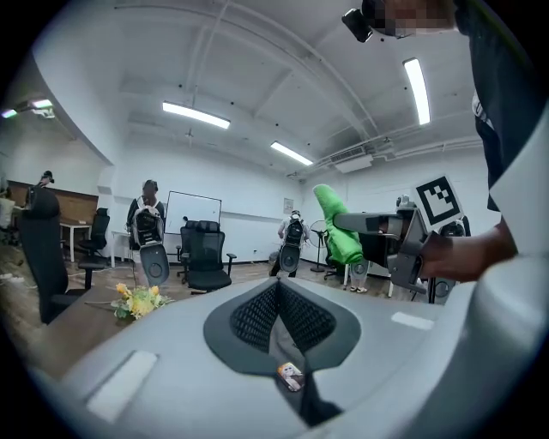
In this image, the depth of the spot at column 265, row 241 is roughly 387.3 cm.
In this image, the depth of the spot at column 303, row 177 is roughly 460.5 cm.
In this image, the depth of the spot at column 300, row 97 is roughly 184.3 cm.
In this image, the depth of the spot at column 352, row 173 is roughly 333.7 cm.
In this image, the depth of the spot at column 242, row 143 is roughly 304.2 cm.
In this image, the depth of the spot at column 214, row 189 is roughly 300.7 cm.
